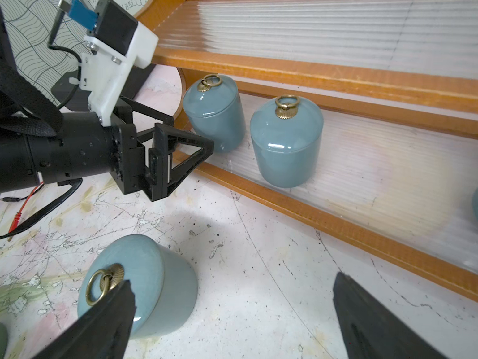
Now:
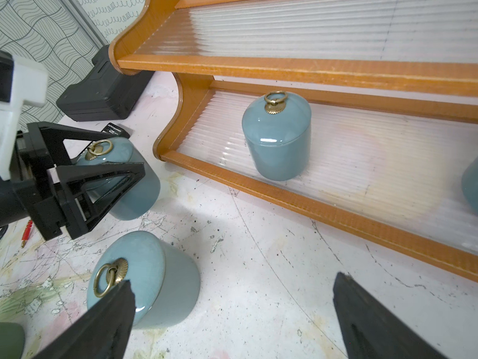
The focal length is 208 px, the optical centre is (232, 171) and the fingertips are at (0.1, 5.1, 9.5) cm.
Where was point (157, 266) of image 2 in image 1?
[156, 274]
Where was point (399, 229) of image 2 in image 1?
[406, 245]
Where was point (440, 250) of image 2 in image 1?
[449, 271]
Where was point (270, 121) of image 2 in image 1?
[280, 126]
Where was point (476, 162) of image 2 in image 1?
out of view
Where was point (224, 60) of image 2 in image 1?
[236, 59]
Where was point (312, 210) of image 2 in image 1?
[318, 221]
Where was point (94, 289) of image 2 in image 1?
[86, 296]
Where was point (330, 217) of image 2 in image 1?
[336, 229]
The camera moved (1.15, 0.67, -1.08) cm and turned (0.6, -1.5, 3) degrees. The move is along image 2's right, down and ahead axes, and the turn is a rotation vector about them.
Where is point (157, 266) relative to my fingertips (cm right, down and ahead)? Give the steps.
Match in image 1: (156, 274)
Lens distortion: small
Corrected for the turn = (156, 274) rotated by (-0.6, 1.5, -3) degrees = (167, 279)
Parallax in y = 279 - 266 = 13 px
Pixels from centre = 279 - 171 = 108 px
Depth = (focal length · move down - pixels from centre · move ahead) / parallax = (208 · 0.67 - 108 · (-1.08)) / 13 = (139.36 - (-116.64)) / 13 = 256 / 13 = 19.7 cm
Right of the camera ≈ -7.1 cm
Down from the camera ≈ 8.4 cm
Offset = (right, down, depth) - fingertips = (-7.1, 8.4, 19.7) - (0.1, 5.1, 9.5) = (-7.2, 3.3, 10.2) cm
Between the fingers? no
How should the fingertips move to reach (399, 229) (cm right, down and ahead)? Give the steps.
Match in image 1: (406, 245)
Lens distortion: small
Corrected for the turn = (406, 245) rotated by (-0.6, 1.5, -3) degrees = (420, 240)
Parallax in x = 420 - 399 = 21 px
Pixels from centre = 420 - 232 = 188 px
Depth = (focal length · move right - pixels from centre · move ahead) / parallax = (208 · 1.15 - 188 · (-1.08)) / 21 = (239.2 - (-203.04)) / 21 = 442.24 / 21 = 21.1 cm
Right of the camera ≈ 17.0 cm
Down from the camera ≈ 5.5 cm
Offset = (right, down, depth) - fingertips = (17.0, 5.5, 21.1) - (0.1, 5.1, 9.5) = (16.9, 0.4, 11.6) cm
Between the fingers? no
